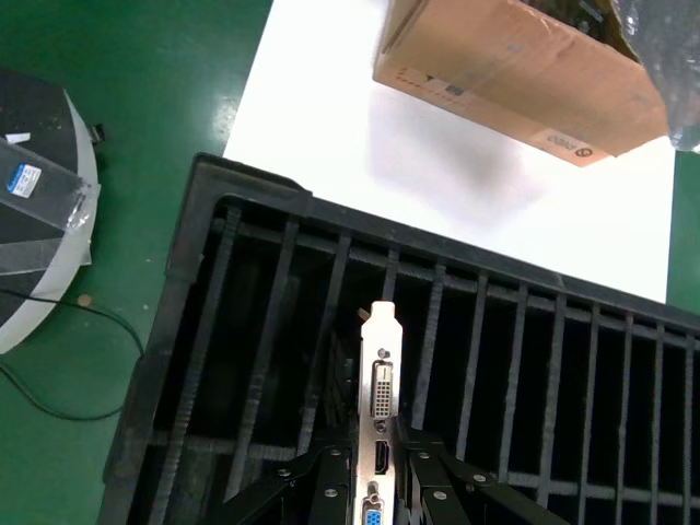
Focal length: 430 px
How much distance separates the camera from the spot at [188, 397], in centimetres? Return JSON. -> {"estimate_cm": 26.7}
For this image, determine the depth of the spot at [74, 506]. Use centimetres. Return JSON. -> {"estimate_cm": 93.4}
Determine whether the spot at [148, 299] is positioned at a distance of less than 200 cm from the camera. Return JSON. -> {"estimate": true}
How far does the spot at [125, 183] lie from the point of view of this shot, in centimetres? Return JSON. -> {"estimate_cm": 105.4}
Tell me the distance from the viewpoint to the spot at [327, 304]. Use centimetres. Return JSON. -> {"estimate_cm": 30.2}
